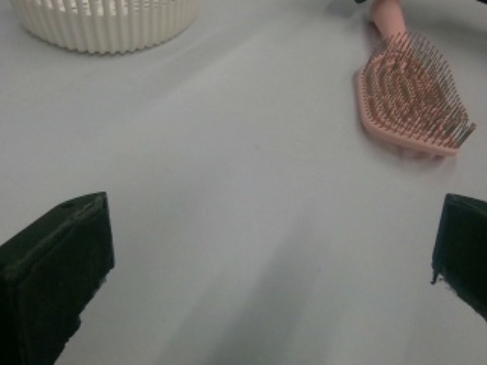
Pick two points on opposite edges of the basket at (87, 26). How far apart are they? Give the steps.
True size ~ 12.0 cm
Opposite edges: (23, 26), (187, 26)
Apparent size = 187 - 23 = 164 px
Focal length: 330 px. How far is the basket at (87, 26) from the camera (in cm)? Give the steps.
Depth = focal length * true size / apparent size = 330 * 12.0 / 164 = 24.1 cm
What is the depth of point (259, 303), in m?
0.154
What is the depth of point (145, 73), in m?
0.244
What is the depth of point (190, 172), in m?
0.195
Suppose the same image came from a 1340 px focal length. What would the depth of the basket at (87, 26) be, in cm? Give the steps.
Depth = focal length * true size / apparent size = 1340 * 12.0 / 164 = 98.0 cm
